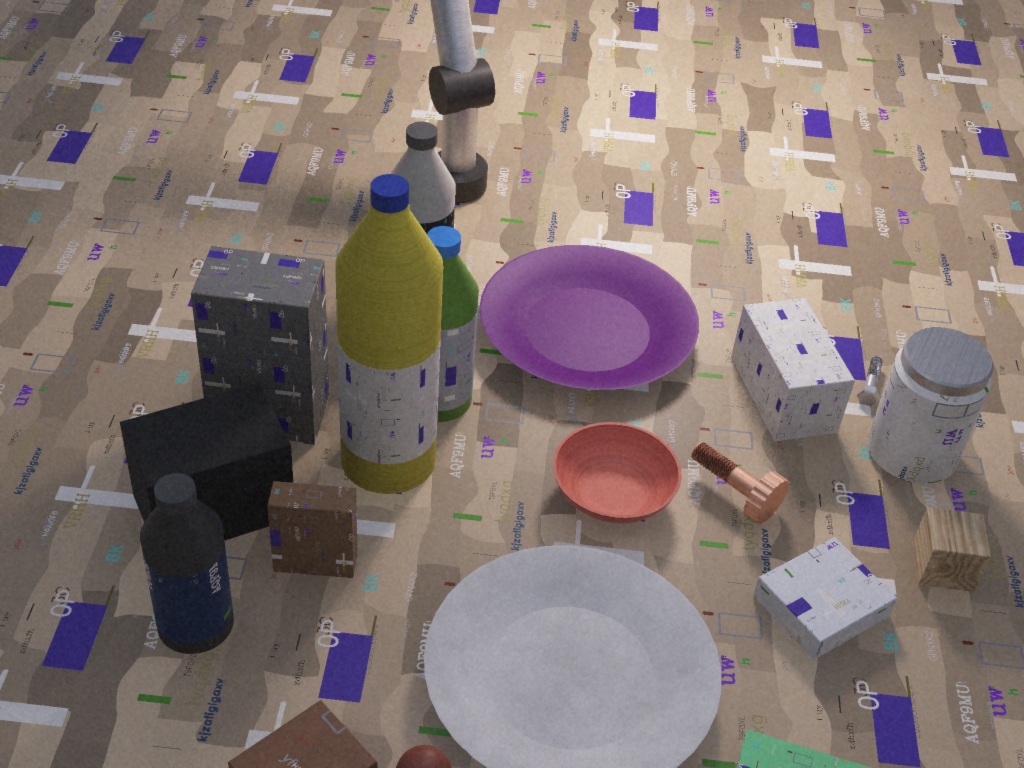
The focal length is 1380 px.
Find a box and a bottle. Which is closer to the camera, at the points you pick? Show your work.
Box: pixel (791, 369), depth ~ 130.2 cm
Bottle: pixel (388, 344), depth ~ 112.5 cm
Depths: 112.5 < 130.2
Answer: bottle
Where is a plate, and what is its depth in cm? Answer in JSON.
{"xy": [589, 317], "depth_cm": 144.2}
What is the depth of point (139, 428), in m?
1.16
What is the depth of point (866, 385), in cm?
137.2
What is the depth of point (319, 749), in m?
1.03
